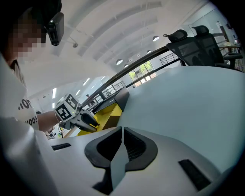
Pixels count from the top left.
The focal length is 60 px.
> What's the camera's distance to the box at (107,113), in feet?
1
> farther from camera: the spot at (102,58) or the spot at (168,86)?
spot at (102,58)
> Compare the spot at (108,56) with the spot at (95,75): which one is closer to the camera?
spot at (95,75)
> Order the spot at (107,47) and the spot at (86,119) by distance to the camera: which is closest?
spot at (86,119)
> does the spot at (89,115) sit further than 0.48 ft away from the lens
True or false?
True.
